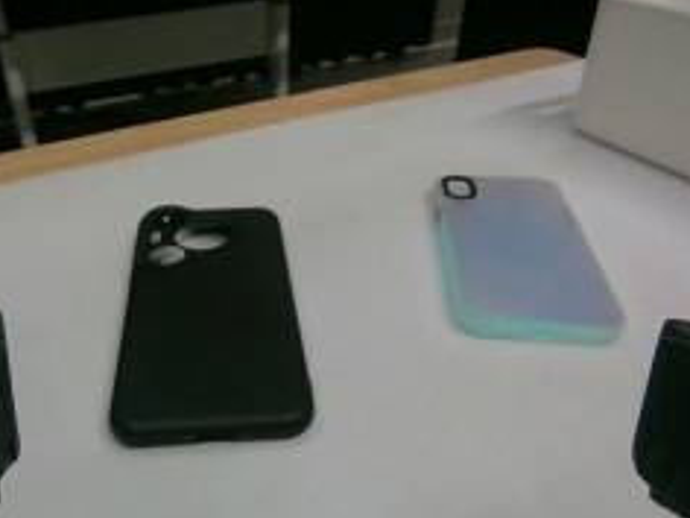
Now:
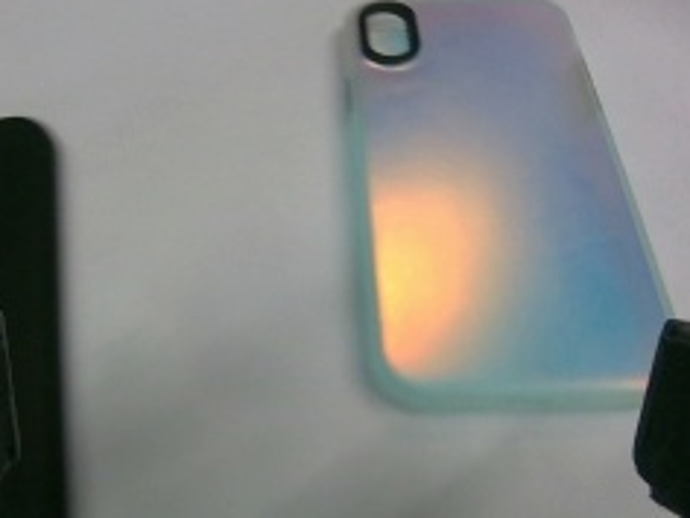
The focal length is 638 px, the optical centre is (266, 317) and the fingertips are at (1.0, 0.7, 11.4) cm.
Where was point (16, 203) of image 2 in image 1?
[264, 240]
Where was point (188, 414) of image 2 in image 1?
[360, 334]
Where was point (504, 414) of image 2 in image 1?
[532, 342]
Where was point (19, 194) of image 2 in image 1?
[266, 237]
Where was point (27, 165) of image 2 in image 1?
[268, 226]
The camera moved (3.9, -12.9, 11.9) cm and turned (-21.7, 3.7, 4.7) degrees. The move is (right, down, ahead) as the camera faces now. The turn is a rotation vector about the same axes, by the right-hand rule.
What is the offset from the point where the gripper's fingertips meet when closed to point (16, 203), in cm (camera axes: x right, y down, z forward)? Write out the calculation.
Same point in image 1: (264, 240)
Lens distortion: small
With the camera's turn undone = (264, 240) rotated by (21.7, -3.7, -4.7) degrees = (201, -29)
Parallax in y = -29 - 203 = -232 px
Pixels from centre = -29 - 317 = -346 px
Depth = (focal length * move down - pixels from centre * move ahead) / parallax = (638 * (-12.9) - (-346) * 11.9) / (-232) = (-8230.2 - (-4117.4)) / (-232) = -4112.8 / (-232) = 17.7 cm
Right of the camera = (x - centre x) * depth / focal length = (16 - 266) * 17.7 / 638 = -6.9 cm
Down from the camera = (y - centre y) * depth / focal length = (203 - 317) * 17.7 / 638 = -3.2 cm
From the fingertips = (right, down, depth) - fingertips = (-6.9, -3.2, 17.7) - (1.0, 0.7, 11.4) = (-7.9, -3.9, 6.3) cm
Between the fingers? no
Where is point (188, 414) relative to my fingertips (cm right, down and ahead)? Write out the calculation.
Same point in image 1: (360, 334)
Lens distortion: small
With the camera's turn undone = (360, 334) rotated by (21.7, -3.7, -4.7) degrees = (313, 77)
Parallax in y = 77 - 414 = -337 px
Pixels from centre = 77 - 317 = -240 px
Depth = (focal length * move down - pixels from centre * move ahead) / parallax = (638 * (-12.9) - (-240) * 11.9) / (-337) = (-8230.2 - (-2856)) / (-337) = -5374.2 / (-337) = 15.9 cm
Right of the camera = (x - centre x) * depth / focal length = (188 - 266) * 15.9 / 638 = -1.9 cm
Down from the camera = (y - centre y) * depth / focal length = (414 - 317) * 15.9 / 638 = 2.4 cm
From the fingertips = (right, down, depth) - fingertips = (-1.9, 2.4, 15.9) - (1.0, 0.7, 11.4) = (-2.9, 1.7, 4.5) cm
Between the fingers? no
